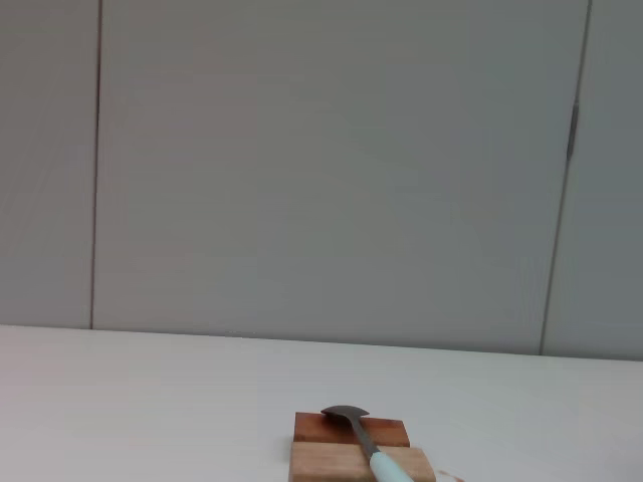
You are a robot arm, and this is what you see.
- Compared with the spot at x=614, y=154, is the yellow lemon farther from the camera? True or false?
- I don't see the yellow lemon anywhere in the frame.
- At which pixel can you see a blue spoon, and how far away, in centimetres?
- x=369, y=446, 28.5cm
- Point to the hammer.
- I can't tell, because I don't see any hammer.
- What depth does the camera see the spot at x=490, y=79 at?
- Estimated at 51.8cm.
